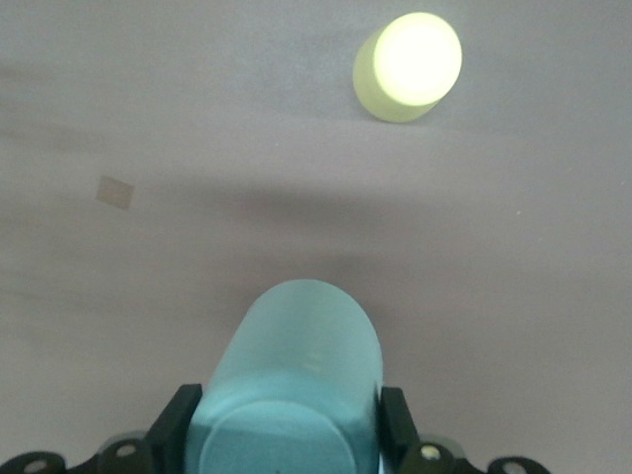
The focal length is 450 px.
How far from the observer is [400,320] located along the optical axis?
0.412m

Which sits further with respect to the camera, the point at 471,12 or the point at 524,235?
the point at 524,235

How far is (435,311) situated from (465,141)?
0.155m

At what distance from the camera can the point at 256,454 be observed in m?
0.121

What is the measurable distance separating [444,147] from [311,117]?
11.4cm

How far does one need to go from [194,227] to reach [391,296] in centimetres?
18.8

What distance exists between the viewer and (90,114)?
378mm

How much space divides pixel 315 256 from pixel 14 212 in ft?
0.892

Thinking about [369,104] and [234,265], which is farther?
[234,265]

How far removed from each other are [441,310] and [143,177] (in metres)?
0.291

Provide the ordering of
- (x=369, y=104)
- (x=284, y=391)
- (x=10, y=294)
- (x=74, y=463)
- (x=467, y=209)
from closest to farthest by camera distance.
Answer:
1. (x=284, y=391)
2. (x=369, y=104)
3. (x=467, y=209)
4. (x=10, y=294)
5. (x=74, y=463)

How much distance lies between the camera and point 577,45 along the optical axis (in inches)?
13.88

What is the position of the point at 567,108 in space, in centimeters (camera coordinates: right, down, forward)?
(20.8, -10.6, 36.4)

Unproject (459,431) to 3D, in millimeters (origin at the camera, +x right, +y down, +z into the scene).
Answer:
(144, 195, 438)

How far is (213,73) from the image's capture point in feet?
1.205

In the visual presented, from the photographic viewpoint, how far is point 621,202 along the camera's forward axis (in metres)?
0.380

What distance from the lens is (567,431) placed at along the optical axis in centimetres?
43.5

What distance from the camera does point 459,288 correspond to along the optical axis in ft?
1.324

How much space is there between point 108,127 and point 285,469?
34.6 cm

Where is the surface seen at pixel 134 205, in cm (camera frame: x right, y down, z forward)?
(-16.0, -2.7, 39.5)

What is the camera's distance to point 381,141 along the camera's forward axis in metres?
0.375

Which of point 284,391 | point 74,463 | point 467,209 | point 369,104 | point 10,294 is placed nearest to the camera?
point 284,391

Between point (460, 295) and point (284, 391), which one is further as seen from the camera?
point (460, 295)
